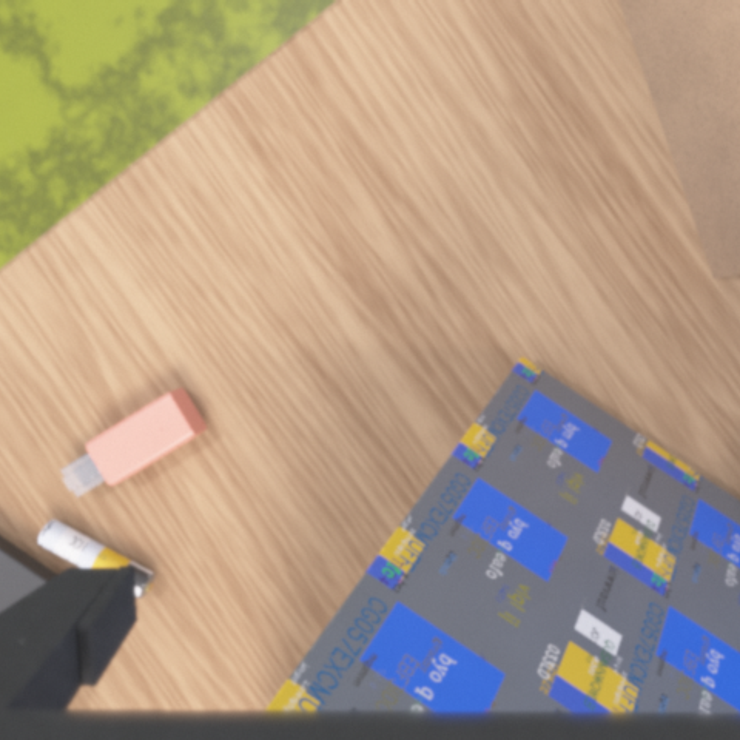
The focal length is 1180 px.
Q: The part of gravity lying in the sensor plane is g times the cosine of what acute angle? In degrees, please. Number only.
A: 74
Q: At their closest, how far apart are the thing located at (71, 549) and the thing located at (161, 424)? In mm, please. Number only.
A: 15
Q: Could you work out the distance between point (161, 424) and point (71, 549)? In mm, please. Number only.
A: 62
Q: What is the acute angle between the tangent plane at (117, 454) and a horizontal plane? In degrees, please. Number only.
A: 0
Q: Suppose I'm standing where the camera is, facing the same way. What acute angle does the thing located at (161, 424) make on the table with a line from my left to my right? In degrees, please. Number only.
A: 32
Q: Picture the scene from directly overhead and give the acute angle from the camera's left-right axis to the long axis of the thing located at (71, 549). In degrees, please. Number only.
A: 26
